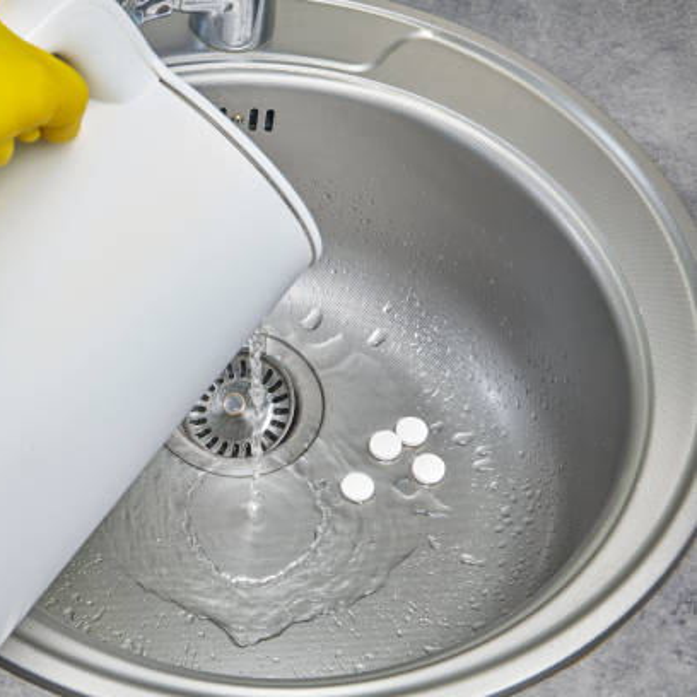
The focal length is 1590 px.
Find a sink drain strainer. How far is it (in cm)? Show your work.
Pixel: (248, 426)
Endpoints: (183, 460), (315, 374)
Size in the image = √((315 - 183)² + (460 - 374)²) = 158 px
True size ≈ 10.5 cm
Distance = focal length × true size / size in the image = 1590 × 10.5 / 158 = 105.7 cm
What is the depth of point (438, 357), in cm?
106.8
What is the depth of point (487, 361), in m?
1.049
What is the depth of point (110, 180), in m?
0.796
